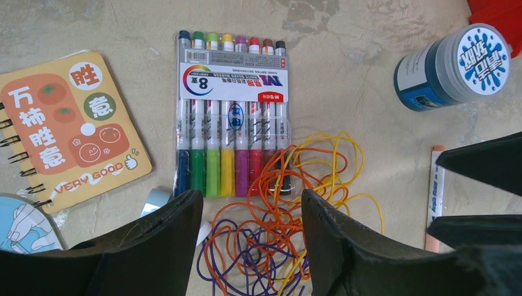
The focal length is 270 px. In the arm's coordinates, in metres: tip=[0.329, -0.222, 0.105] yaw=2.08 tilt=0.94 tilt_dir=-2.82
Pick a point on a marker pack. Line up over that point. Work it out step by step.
Marker pack: at (232, 100)
Spot straight below the gripper: (232, 187)
Gap right in the image ≈ -0.002 m
Gap up in the image ≈ 0.073 m
Image right, in the arm's axes = (cos(yaw), sin(yaw)) = (cos(2.08), sin(2.08)) = (-0.487, 0.873)
Image up, in the arm's axes = (-sin(yaw), cos(yaw)) = (-0.873, -0.487)
Move = gap right · image right + gap up · image up = -0.002 · (-0.487, 0.873) + 0.073 · (-0.873, -0.487) = (-0.063, -0.037) m
New position = tip + move = (0.329, -0.222) + (-0.063, -0.037) = (0.266, -0.259) m
Distance to move = √((-0.063)² + (-0.037)²) = 0.073 m
Lined up already (within 0.02 m)? 0.073 ≥ 0.02, so no
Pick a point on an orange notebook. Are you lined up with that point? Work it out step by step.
Orange notebook: at (73, 140)
Spot straight below the gripper: (232, 187)
Gap right in the image ≈ -0.120 m
Gap up in the image ≈ 0.035 m
Image right, in the arm's axes = (cos(yaw), sin(yaw)) = (cos(2.08), sin(2.08)) = (-0.487, 0.873)
Image up, in the arm's axes = (-sin(yaw), cos(yaw)) = (-0.873, -0.487)
Move = gap right · image right + gap up · image up = -0.120 · (-0.487, 0.873) + 0.035 · (-0.873, -0.487) = (0.028, -0.122) m
New position = tip + move = (0.329, -0.222) + (0.028, -0.122) = (0.357, -0.344) m
Distance to move = √(0.028² + (-0.122)²) = 0.125 m
Lined up (within 0.02 m)? 0.125 ≥ 0.02, so no
